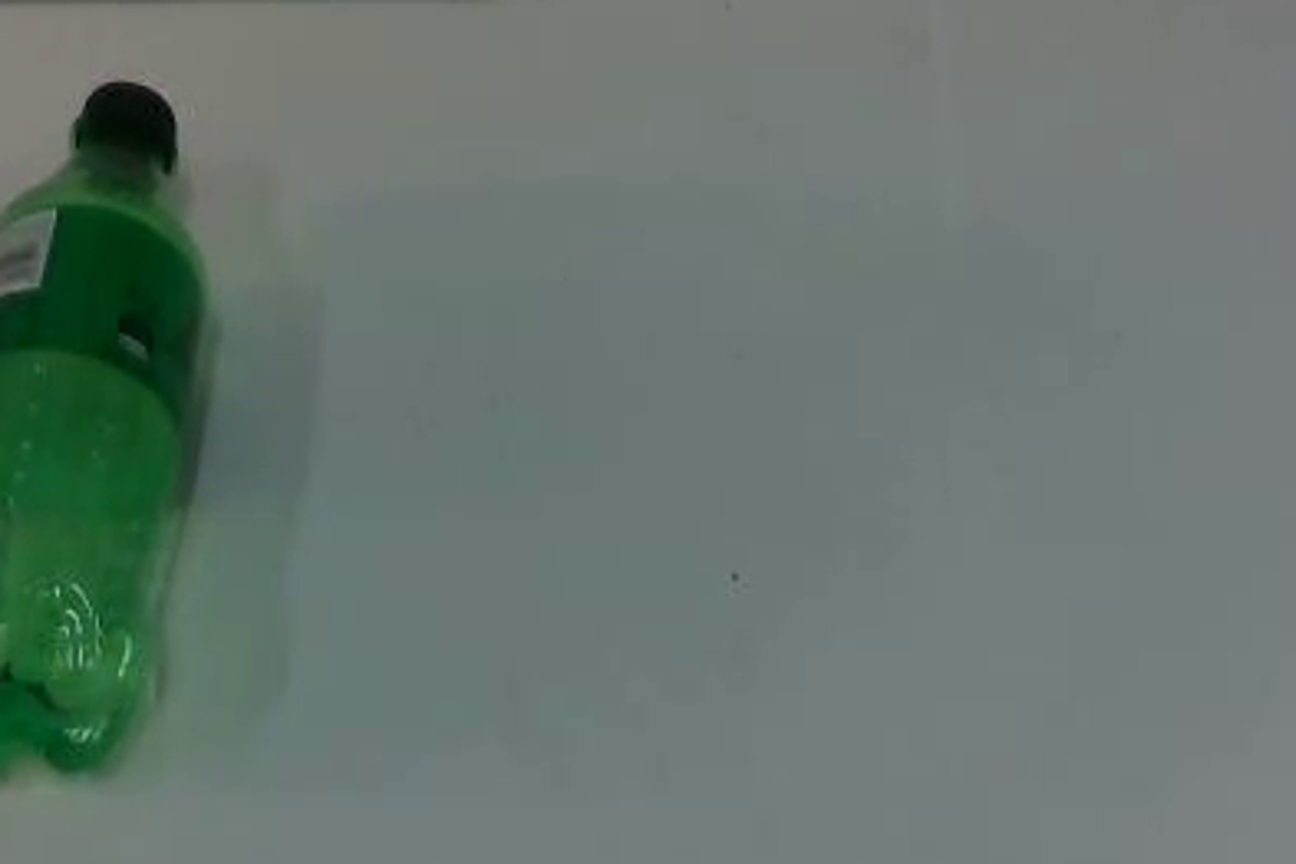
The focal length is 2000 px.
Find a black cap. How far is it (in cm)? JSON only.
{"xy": [126, 120], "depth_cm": 59.8}
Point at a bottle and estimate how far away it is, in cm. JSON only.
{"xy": [18, 641], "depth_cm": 46.5}
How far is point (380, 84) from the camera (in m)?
0.679
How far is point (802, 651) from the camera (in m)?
0.510
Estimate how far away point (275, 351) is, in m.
0.593
